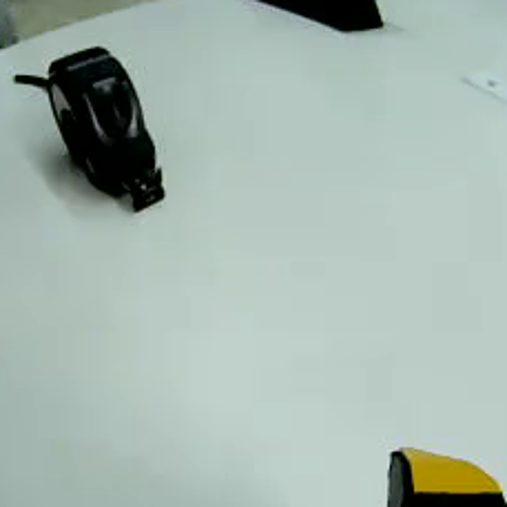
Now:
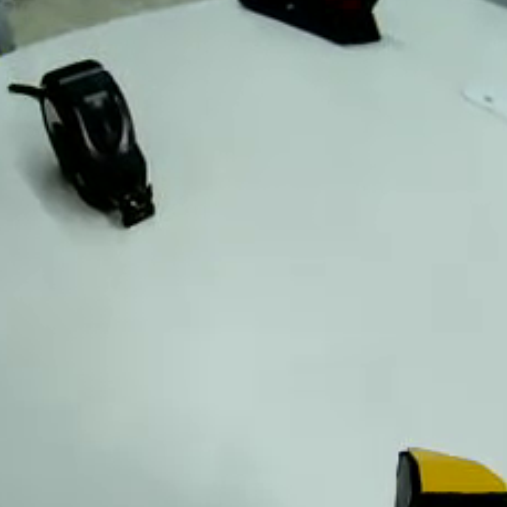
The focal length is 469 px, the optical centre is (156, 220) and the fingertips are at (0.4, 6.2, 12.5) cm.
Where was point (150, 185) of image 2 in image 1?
[160, 169]
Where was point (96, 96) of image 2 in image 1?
[104, 82]
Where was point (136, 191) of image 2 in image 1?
[145, 175]
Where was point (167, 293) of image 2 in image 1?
[177, 277]
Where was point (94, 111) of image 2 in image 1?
[103, 97]
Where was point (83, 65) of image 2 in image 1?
[90, 52]
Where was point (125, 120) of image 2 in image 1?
[133, 105]
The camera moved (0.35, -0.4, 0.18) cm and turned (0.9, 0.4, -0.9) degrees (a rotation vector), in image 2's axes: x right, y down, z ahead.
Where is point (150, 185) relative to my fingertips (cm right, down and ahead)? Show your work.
In image 1: (160, 169)
Lens distortion: small
Corrected for the turn = (160, 169) rotated by (-0.9, -0.4, 0.9) degrees = (157, 176)
Disparity in y = 176 - 185 = -9 px, too small to triangulate
Depth ≈ 29.5 cm
Right of the camera = (x - centre x) * depth / focal length = (150 - 156) * 29.5 / 469 = -0.4 cm
Down from the camera = (y - centre y) * depth / focal length = (185 - 220) * 29.5 / 469 = -2.2 cm
From the fingertips = (right, down, depth) - fingertips = (-0.4, -2.2, 29.5) - (0.4, 6.2, 12.5) = (-0.8, -8.4, 17.0) cm
Between the fingers? no
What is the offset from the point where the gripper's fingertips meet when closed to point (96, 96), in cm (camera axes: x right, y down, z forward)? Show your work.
In image 1: (104, 82)
Lens distortion: small
Corrected for the turn = (104, 82) rotated by (-0.9, -0.4, 0.9) degrees = (103, 89)
Disparity in x = 103 - 96 = 7 px, too small to triangulate
Depth ≈ 27.6 cm
Right of the camera ≈ -3.6 cm
Down from the camera ≈ -7.6 cm
From the fingertips = (right, down, depth) - fingertips = (-3.6, -7.6, 27.6) - (0.4, 6.2, 12.5) = (-4.0, -13.8, 15.1) cm
Between the fingers? no
